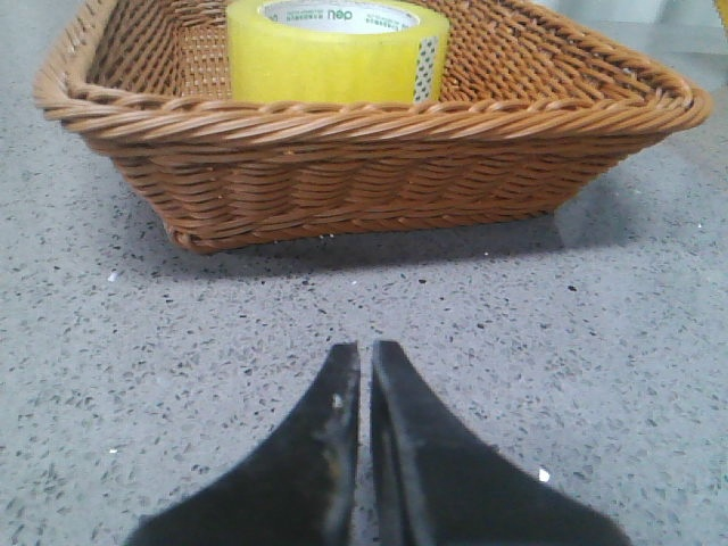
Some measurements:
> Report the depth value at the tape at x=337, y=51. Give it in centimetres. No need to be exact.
25 cm from the camera.
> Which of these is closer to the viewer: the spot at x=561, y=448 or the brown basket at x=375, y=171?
The spot at x=561, y=448 is closest.
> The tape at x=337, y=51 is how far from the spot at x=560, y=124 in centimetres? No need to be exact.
11 cm
